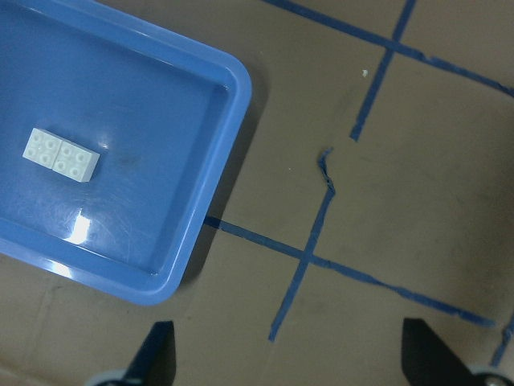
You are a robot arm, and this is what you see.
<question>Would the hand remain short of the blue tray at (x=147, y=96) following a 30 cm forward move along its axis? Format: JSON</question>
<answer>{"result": false}</answer>
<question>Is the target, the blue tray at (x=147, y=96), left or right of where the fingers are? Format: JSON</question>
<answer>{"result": "left"}</answer>
